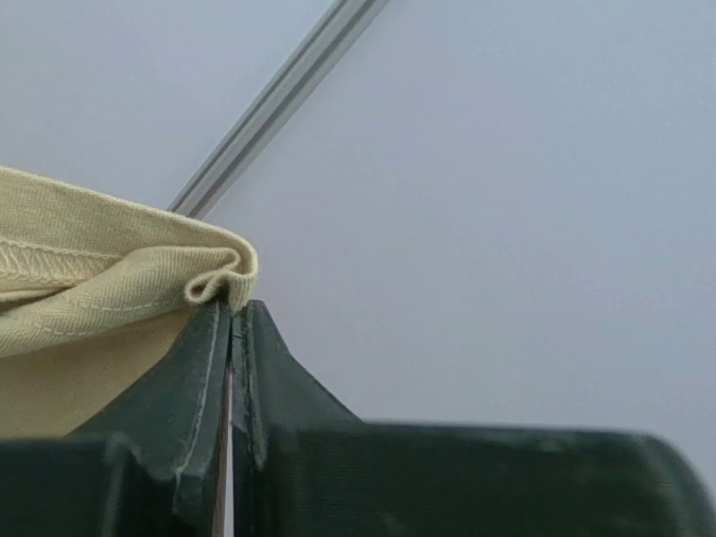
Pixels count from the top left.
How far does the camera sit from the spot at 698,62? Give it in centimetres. 56.8 cm
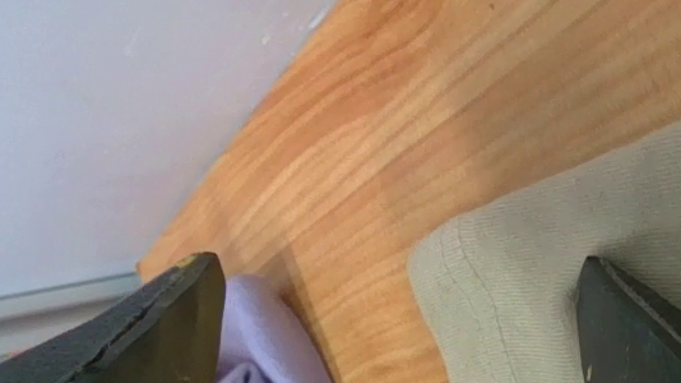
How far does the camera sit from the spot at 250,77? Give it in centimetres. 25.1 cm
